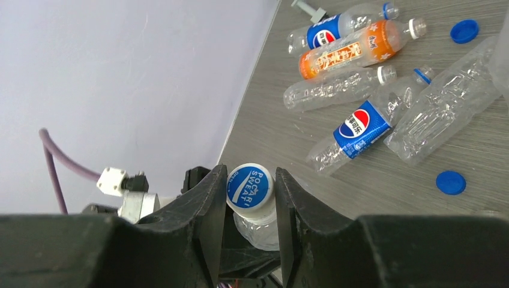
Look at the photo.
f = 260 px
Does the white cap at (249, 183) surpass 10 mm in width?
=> yes
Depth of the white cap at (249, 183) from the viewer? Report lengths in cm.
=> 13.9 cm
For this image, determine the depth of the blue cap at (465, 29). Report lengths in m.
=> 0.363 m
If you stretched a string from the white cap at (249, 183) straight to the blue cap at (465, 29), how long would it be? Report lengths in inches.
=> 16.4 in
